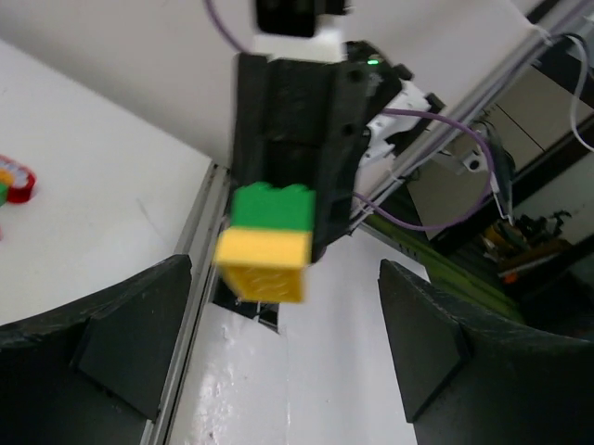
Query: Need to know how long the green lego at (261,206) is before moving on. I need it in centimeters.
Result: 3.5 cm
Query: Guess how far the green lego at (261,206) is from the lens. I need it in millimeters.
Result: 154 mm
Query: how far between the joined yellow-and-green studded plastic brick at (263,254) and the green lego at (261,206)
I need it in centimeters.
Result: 2.5 cm
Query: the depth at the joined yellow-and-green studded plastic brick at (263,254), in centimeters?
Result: 13.8 cm
